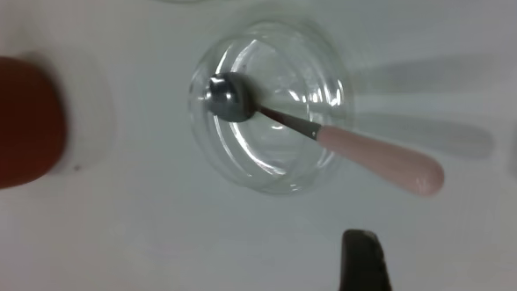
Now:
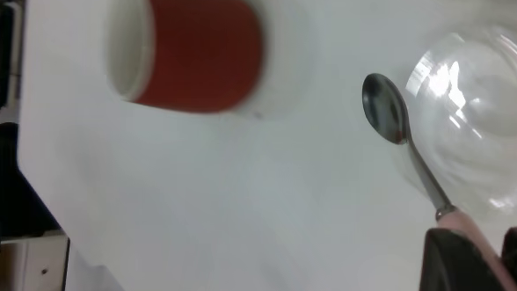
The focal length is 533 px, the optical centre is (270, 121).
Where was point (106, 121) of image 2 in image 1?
out of view
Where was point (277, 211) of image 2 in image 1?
[123, 254]
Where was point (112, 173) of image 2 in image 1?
out of view
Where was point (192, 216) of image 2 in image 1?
out of view
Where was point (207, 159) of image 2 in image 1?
[44, 230]
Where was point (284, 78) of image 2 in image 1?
[90, 124]
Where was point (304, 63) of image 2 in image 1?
[104, 104]
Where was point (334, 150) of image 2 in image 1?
[154, 176]
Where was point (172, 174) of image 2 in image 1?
[15, 260]
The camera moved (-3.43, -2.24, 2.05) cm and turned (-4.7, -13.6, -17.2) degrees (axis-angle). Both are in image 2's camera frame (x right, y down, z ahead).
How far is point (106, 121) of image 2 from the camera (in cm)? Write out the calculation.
Match in image 1: out of view, so can't triangulate
Depth ≈ 61.8 cm
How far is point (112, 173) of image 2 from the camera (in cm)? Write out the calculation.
Match in image 1: out of view, so can't triangulate
Depth ≈ 60.5 cm
